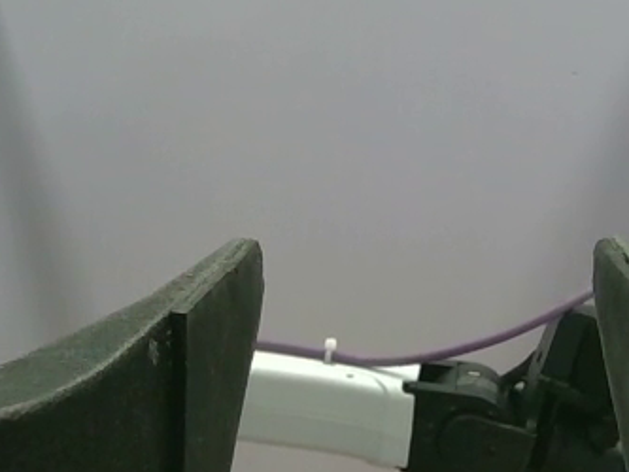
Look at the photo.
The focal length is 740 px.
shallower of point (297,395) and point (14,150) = point (297,395)
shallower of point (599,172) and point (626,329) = point (626,329)
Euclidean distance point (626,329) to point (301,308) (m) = 0.77
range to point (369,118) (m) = 0.86
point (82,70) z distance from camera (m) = 0.83
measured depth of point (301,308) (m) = 0.88
